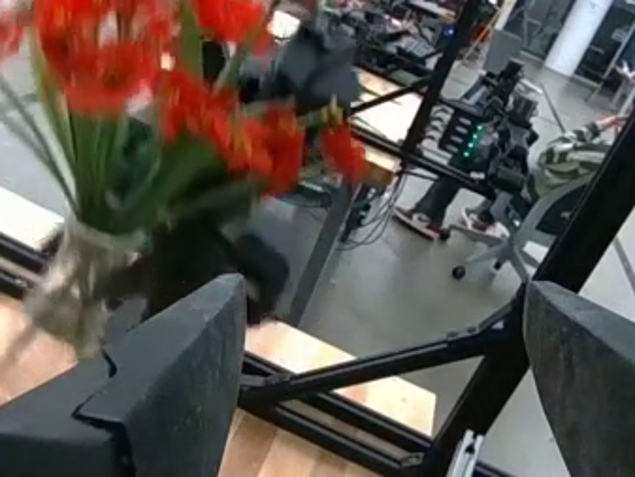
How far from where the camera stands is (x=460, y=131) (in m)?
2.376

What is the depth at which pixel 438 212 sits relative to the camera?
11.119ft

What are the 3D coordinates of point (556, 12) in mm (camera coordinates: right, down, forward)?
(1936, -1827, 4757)

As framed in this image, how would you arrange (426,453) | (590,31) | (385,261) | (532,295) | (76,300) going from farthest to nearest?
(590,31)
(385,261)
(426,453)
(76,300)
(532,295)

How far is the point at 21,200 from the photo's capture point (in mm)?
904

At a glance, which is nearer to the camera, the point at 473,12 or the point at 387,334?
the point at 473,12

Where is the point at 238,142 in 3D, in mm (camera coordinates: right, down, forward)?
(-47, -58, 367)

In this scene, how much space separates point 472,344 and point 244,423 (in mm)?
279

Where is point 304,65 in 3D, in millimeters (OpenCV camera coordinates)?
(-8, -116, 402)

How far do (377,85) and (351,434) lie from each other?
1.568 meters

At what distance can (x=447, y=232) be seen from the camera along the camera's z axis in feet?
11.076

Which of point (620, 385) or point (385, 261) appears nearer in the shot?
point (620, 385)

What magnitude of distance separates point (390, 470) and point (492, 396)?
0.165 metres

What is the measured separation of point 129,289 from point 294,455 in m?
0.395

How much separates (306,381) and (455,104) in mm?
1879

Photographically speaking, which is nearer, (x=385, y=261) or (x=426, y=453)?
(x=426, y=453)

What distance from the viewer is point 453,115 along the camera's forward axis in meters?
2.425

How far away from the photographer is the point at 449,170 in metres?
1.807

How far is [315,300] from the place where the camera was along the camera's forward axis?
245.2 centimetres

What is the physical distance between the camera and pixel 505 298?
304.2cm

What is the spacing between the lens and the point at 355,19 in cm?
231.9

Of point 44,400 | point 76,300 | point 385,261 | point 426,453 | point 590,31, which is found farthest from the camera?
point 590,31

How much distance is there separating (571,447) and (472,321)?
2.733 m
